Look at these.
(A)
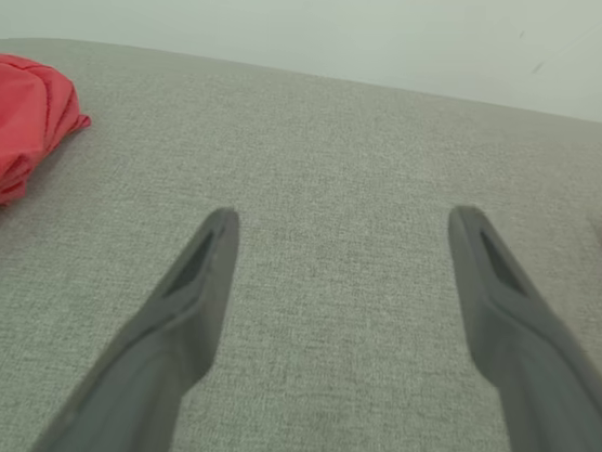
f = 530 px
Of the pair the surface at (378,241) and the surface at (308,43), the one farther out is the surface at (308,43).
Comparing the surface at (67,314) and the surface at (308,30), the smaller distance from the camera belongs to the surface at (67,314).
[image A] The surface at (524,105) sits 62.6 centimeters from the camera.
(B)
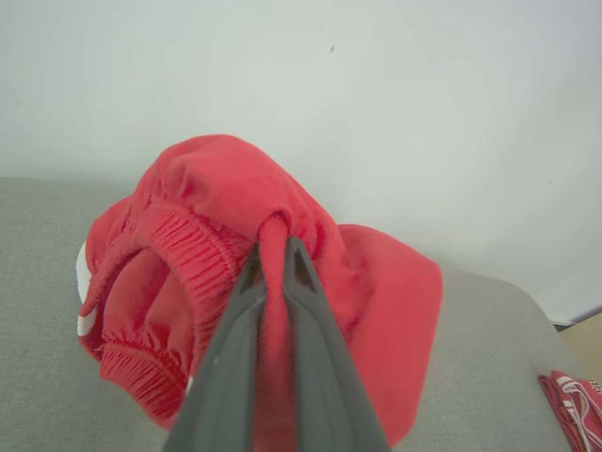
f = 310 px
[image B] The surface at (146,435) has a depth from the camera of 23.7 centimeters.
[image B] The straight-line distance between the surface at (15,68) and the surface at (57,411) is 42.1 centimeters.
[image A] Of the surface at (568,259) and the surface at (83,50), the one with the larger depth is the surface at (83,50).
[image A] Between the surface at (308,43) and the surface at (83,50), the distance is 25.4 centimeters.
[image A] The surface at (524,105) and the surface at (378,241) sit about 46.3 centimeters from each other.
